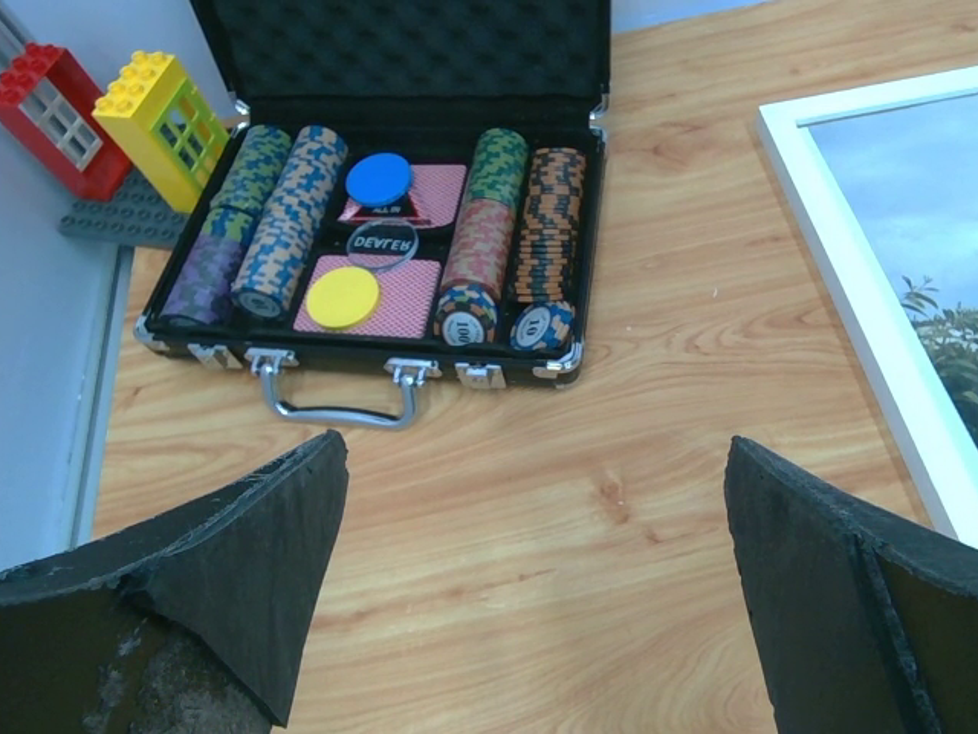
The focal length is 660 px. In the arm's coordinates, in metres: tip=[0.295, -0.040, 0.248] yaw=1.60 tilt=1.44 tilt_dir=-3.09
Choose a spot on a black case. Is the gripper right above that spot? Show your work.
Black case: at (411, 75)
Where the gripper would land: (592, 639)
Gap right in the image ≈ -0.118 m
Gap up in the image ≈ 0.388 m
Image right, in the arm's axes = (cos(yaw), sin(yaw)) = (cos(1.60), sin(1.60)) = (-0.029, 1.000)
Image up, in the arm's axes = (-sin(yaw), cos(yaw)) = (-1.000, -0.029)
Move = gap right × image right + gap up × image up = -0.118 × (-0.029, 1.000) + 0.388 × (-1.000, -0.029) = (-0.385, -0.129) m
New position = tip + move = (0.295, -0.040) + (-0.385, -0.129) = (-0.090, -0.169) m
Distance to move = √((-0.385)² + (-0.129)²) = 0.406 m
Lined up (within 0.02 m)? 0.406 ≥ 0.02, so no
